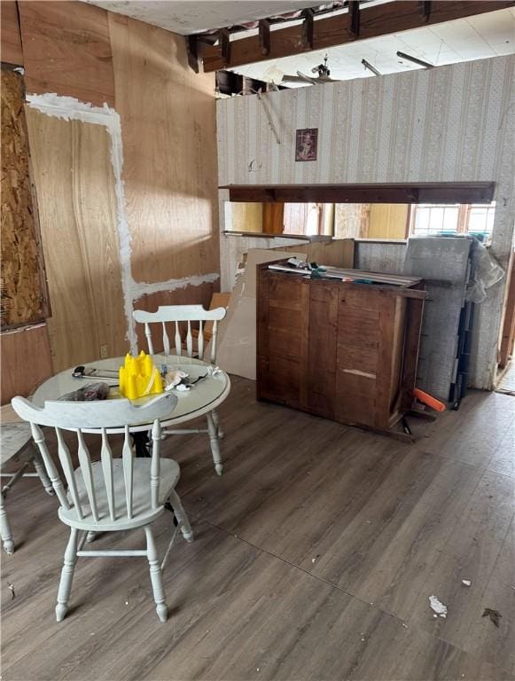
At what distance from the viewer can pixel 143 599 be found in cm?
188

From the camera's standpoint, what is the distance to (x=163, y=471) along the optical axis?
1.99 meters

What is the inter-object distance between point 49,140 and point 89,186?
0.43 metres

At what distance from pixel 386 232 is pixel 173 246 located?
555cm

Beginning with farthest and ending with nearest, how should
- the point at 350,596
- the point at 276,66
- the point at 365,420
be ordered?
the point at 276,66 > the point at 365,420 > the point at 350,596

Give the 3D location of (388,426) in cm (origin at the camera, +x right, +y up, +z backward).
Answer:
(85, -56, -309)

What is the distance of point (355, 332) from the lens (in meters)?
3.04

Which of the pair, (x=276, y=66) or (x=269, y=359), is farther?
(x=276, y=66)

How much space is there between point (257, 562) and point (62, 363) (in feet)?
8.00

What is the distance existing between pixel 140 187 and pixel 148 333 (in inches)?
74.1

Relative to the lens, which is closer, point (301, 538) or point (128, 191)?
point (301, 538)

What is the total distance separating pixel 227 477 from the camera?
267cm

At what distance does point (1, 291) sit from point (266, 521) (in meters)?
2.44

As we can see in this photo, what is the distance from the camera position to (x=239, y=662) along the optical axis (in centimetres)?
162

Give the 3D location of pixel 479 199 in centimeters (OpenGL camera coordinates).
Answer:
(161, 102, -345)

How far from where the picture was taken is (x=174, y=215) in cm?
450

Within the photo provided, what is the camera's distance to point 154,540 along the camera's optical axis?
1982mm

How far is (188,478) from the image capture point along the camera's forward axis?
8.75 ft

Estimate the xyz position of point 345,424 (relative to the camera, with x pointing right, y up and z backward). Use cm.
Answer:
(60, -57, -323)

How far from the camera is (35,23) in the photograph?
3205 mm

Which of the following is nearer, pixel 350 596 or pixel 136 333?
pixel 350 596

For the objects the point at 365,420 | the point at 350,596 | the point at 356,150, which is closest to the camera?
the point at 350,596

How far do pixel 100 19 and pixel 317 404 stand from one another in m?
3.31
